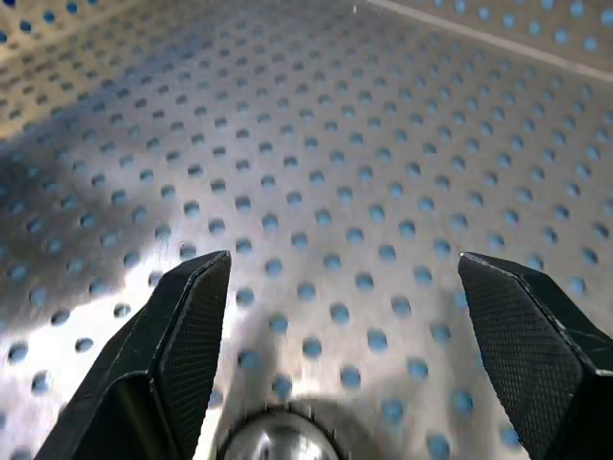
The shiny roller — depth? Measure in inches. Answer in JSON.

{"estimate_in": 4.2}

